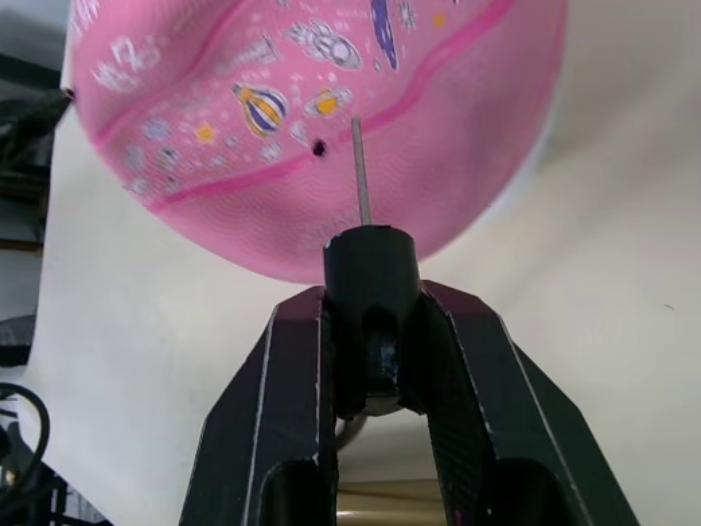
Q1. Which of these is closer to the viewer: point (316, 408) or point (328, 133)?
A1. point (316, 408)

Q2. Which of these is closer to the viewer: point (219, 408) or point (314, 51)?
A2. point (219, 408)

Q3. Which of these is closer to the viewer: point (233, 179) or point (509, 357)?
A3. point (509, 357)

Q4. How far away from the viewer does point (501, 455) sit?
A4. about 6.1 cm

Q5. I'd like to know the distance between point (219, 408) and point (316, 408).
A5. about 1.3 cm

